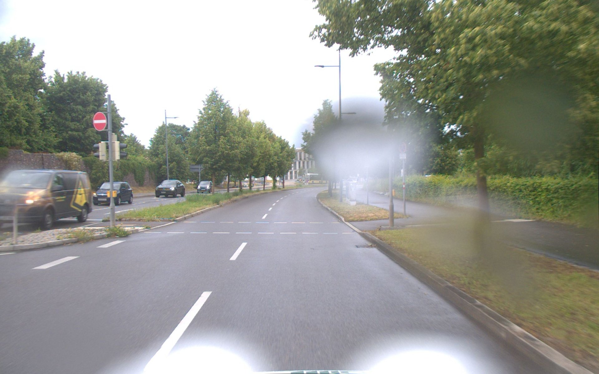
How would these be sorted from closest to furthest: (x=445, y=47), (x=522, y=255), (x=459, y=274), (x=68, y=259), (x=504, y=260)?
1. (x=445, y=47)
2. (x=459, y=274)
3. (x=504, y=260)
4. (x=522, y=255)
5. (x=68, y=259)

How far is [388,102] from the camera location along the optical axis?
1031 centimetres

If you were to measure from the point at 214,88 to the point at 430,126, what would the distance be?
104 ft

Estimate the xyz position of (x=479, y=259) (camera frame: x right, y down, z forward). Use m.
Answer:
(3.14, 1.29, 9.04)

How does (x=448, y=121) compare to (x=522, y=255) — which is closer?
(x=448, y=121)

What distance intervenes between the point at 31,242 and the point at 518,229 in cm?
1268

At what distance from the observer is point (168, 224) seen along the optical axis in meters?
18.3

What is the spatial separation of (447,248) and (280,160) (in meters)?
61.1

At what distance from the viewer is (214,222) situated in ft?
64.7

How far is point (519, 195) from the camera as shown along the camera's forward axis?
1880 cm

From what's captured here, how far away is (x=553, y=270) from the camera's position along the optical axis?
26.6ft

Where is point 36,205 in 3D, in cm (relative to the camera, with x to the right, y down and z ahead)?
(-899, 70, 1689)

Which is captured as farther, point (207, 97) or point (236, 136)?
point (236, 136)

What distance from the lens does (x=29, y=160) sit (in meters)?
38.8

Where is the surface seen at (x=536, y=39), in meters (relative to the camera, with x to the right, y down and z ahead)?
(3.13, -1.85, 6.79)

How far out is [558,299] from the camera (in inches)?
246

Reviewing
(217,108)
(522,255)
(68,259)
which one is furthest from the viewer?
(217,108)

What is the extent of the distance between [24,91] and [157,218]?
3628 cm

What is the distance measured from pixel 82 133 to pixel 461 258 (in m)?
50.0

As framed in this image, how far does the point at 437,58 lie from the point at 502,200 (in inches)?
561

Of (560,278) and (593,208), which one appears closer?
(560,278)

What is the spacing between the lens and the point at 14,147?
42403 millimetres

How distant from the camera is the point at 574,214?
49.5 ft
